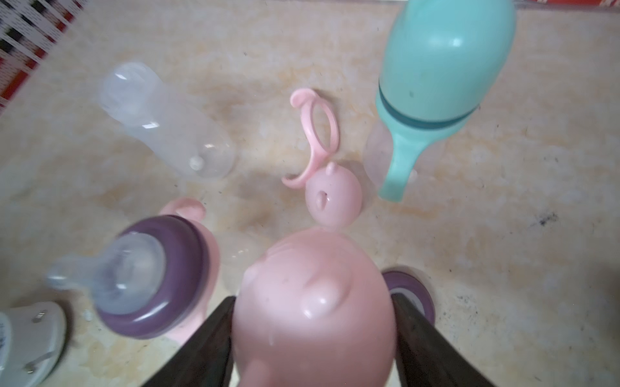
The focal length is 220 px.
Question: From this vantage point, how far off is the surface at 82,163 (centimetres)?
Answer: 35.0 centimetres

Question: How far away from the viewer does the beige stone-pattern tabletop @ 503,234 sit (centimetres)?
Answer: 23.3 centimetres

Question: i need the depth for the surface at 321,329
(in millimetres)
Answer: 68 millimetres

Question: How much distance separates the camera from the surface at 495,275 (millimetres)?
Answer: 222 millimetres

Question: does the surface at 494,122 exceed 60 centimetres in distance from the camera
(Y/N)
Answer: N

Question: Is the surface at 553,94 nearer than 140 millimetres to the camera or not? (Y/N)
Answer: N

